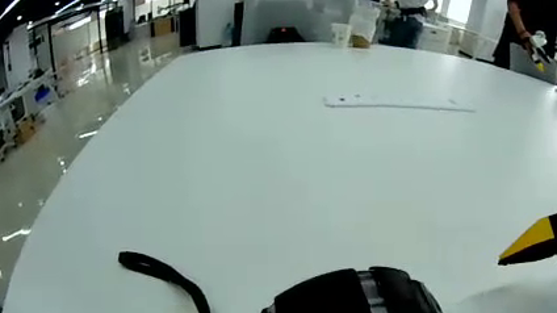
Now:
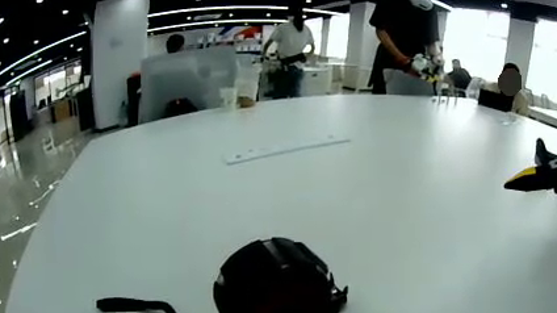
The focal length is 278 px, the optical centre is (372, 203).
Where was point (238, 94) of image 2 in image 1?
[352, 31]
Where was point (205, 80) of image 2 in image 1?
[317, 15]
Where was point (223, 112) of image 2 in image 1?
[333, 48]
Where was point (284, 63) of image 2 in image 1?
[403, 13]
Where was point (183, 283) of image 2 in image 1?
[232, 252]
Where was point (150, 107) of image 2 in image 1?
[253, 30]
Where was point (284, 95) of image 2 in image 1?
[401, 45]
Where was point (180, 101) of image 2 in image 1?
[286, 30]
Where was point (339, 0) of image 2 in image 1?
out of view
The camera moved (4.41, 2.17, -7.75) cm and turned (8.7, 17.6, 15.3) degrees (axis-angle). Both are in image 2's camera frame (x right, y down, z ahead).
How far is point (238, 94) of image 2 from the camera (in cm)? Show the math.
Match in image 1: (352, 31)
Lens distortion: too large to triangulate
Estimated depth ≈ 88.0 cm
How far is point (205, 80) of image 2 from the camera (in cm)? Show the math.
Match in image 1: (317, 15)
Lens distortion: too large to triangulate
Estimated depth ≈ 91.1 cm
